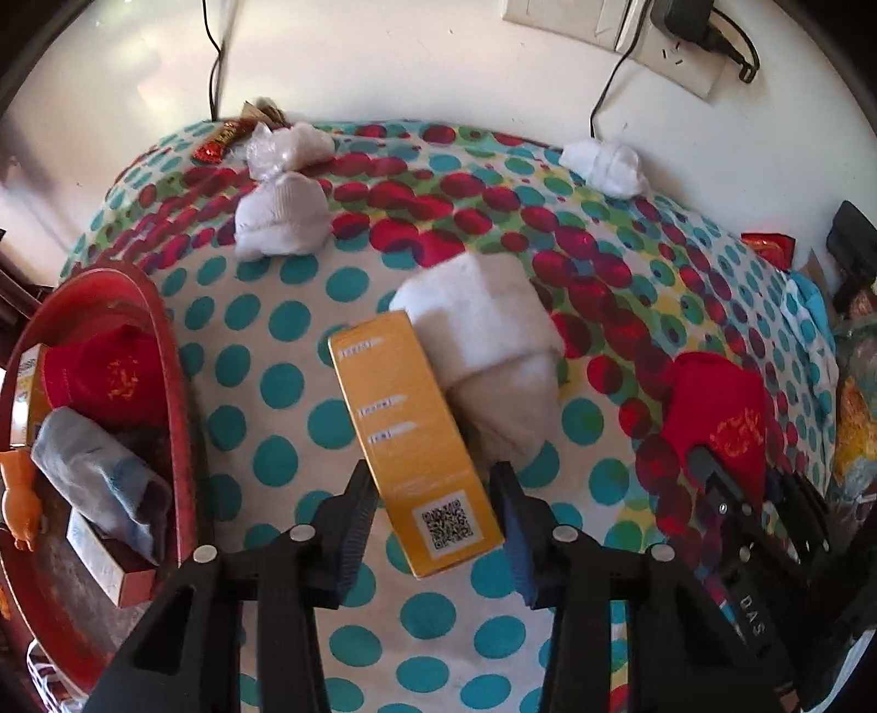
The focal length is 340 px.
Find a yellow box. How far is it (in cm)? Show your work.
Location: (433, 496)
Opposite edges: (367, 460), (455, 424)
Apparent size = sqrt((455 - 367)^2 + (460 - 424)^2) = 95 px
Physical size: about 2.9 cm
Distance from the camera = focal length * physical size / apparent size = 340 * 2.9 / 95 = 10.4 cm
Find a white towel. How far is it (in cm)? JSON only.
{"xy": [488, 338], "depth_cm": 11.7}
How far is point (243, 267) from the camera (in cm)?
18.2
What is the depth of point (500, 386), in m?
0.12
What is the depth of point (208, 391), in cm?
15.5
